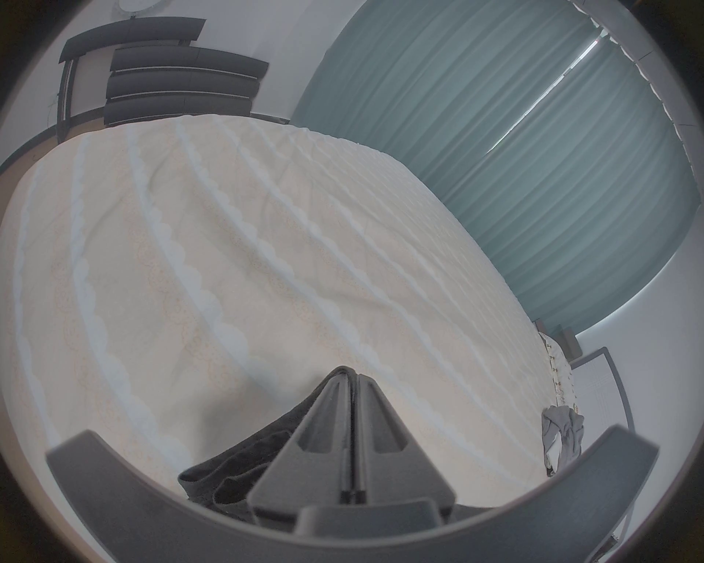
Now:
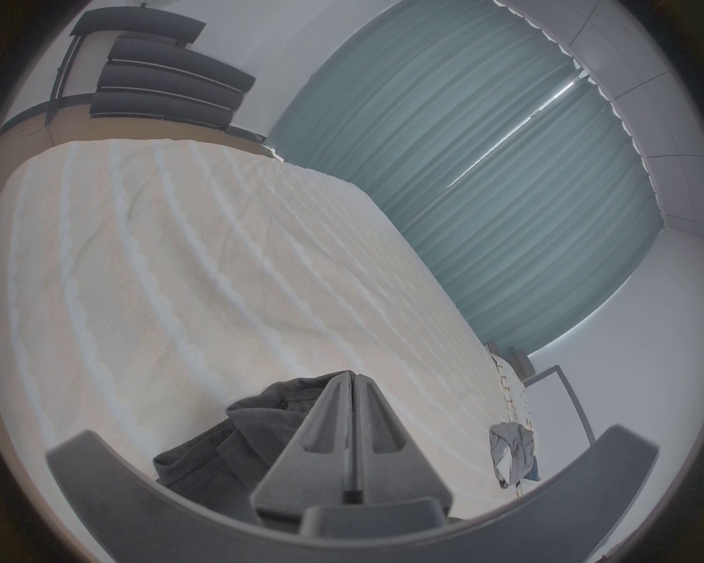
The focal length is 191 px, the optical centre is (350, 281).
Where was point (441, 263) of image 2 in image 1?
[485, 235]
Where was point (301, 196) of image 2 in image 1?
[339, 163]
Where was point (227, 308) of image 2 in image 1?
[272, 278]
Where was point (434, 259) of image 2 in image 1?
[477, 231]
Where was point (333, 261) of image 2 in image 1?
[384, 228]
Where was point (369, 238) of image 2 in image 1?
[414, 206]
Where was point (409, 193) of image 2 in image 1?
[445, 162]
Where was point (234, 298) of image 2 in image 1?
[279, 266]
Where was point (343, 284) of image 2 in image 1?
[398, 251]
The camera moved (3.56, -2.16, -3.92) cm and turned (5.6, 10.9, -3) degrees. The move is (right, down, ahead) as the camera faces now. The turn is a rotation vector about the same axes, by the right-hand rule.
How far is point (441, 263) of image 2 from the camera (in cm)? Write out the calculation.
In image 1: (485, 235)
Lens distortion: too large to triangulate
Depth by eye: about 143.2 cm
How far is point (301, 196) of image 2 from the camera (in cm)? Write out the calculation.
In image 1: (339, 163)
Lens distortion: too large to triangulate
Depth by eye: about 47.6 cm
